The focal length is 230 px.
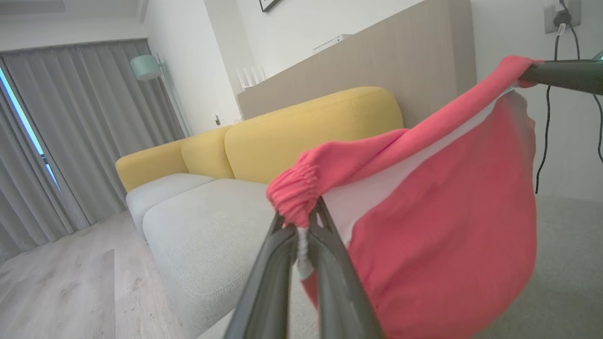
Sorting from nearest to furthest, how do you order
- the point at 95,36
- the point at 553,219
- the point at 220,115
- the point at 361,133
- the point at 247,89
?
1. the point at 553,219
2. the point at 361,133
3. the point at 247,89
4. the point at 220,115
5. the point at 95,36

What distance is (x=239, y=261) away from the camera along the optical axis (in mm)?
573

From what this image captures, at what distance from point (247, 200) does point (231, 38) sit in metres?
1.47

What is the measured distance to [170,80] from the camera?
279.6 cm

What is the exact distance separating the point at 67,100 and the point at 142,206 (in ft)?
7.16

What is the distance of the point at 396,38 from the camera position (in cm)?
81.9

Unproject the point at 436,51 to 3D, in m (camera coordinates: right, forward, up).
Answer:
(0.446, 0.743, 0.426)

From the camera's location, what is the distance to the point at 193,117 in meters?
2.67

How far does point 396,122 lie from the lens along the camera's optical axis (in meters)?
0.85

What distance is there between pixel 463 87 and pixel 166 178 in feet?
7.60

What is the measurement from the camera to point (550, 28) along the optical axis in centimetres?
66.4

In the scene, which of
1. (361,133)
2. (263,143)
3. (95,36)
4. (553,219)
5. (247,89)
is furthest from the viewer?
(95,36)

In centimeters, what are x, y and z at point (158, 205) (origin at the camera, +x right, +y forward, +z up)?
(-79.3, 126.2, -14.1)

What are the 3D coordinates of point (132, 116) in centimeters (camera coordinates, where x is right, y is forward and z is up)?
(-212.9, 284.8, 81.4)

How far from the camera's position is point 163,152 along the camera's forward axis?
234.2 cm

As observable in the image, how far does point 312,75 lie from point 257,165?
1.832ft

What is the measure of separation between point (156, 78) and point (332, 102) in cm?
317.3

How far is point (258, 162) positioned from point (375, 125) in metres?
0.70

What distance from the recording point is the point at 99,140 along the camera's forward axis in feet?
8.74

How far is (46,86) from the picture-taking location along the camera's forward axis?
232.9 cm

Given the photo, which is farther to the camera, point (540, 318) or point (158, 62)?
point (158, 62)

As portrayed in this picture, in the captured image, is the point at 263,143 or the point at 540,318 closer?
the point at 540,318
